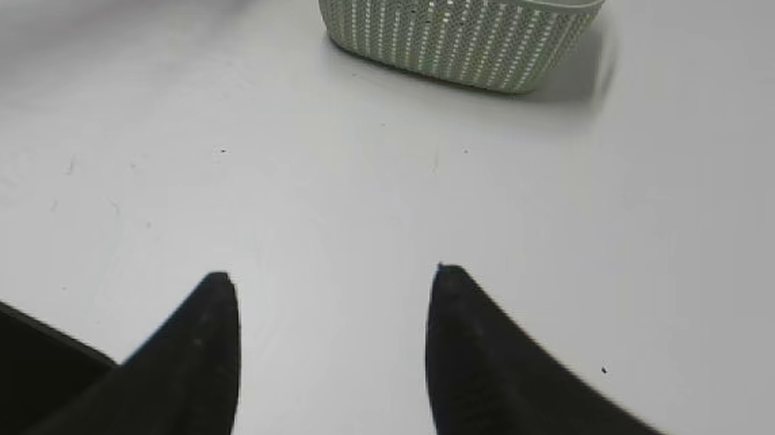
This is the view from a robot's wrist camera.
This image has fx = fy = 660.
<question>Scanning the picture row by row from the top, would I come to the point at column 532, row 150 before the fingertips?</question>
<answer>yes</answer>
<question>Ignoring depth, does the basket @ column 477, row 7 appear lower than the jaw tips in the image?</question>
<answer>no</answer>
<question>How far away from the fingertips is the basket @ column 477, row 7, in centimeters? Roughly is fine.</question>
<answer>about 35 centimetres</answer>
